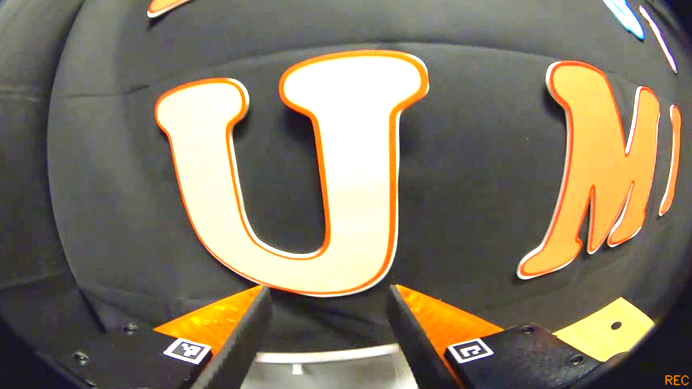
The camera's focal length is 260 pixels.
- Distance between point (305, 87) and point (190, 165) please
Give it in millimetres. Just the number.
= 176
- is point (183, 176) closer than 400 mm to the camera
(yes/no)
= Yes
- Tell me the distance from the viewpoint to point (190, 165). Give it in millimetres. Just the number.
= 271
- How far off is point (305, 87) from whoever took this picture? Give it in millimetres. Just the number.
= 222
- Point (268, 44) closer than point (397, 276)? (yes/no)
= Yes
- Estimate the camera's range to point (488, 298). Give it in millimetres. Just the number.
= 300
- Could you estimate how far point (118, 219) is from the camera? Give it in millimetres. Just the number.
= 294
